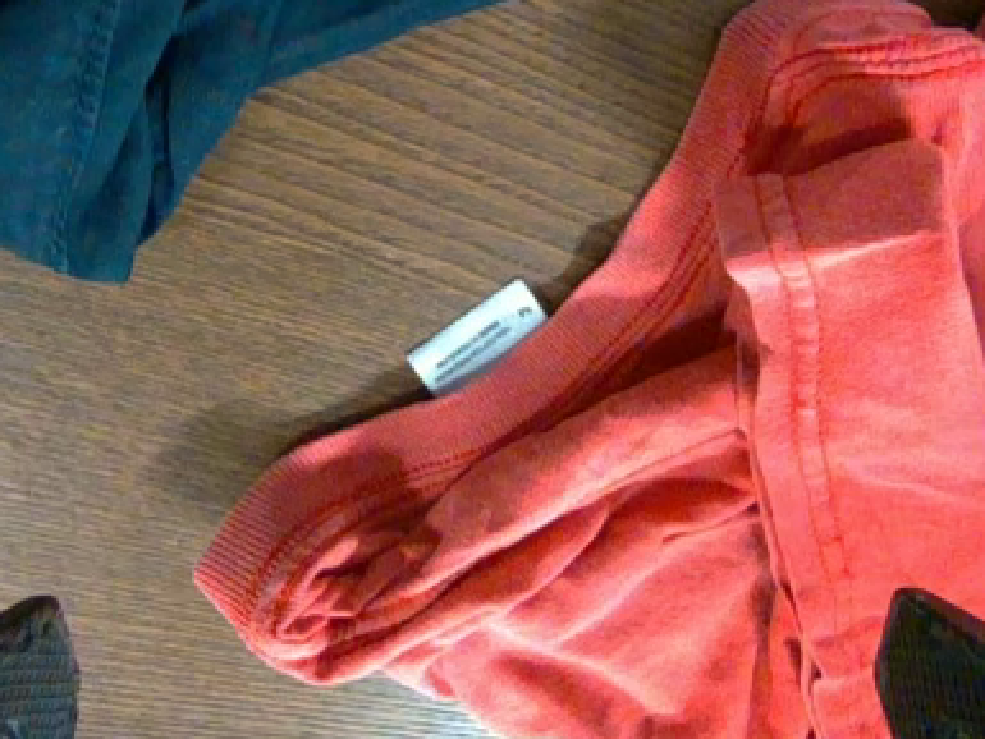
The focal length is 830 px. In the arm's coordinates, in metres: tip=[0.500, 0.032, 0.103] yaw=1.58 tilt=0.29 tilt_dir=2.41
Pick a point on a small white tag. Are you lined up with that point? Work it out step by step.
Small white tag: pixel (479, 341)
Going straight down, the gripper lands at: (393, 377)
Gap right in the picture ≈ 0.020 m
Gap up in the picture ≈ 0.009 m
Picture right, in the arm's axes = (cos(yaw), sin(yaw)) = (cos(1.58), sin(1.58)) = (-0.009, 1.000)
Picture up, in the arm's axes = (-sin(yaw), cos(yaw)) = (-1.000, -0.009)
Move = gap right · picture right + gap up · picture up = 0.020 · (-0.009, 1.000) + 0.009 · (-1.000, -0.009) = (-0.009, 0.020) m
Target = tip + move = (0.500, 0.032) + (-0.009, 0.020) = (0.491, 0.052) m
Length of the move = √((-0.009)² + 0.020²) = 0.022 m
Lined up (within 0.02 m)? 0.022 ≥ 0.02, so no
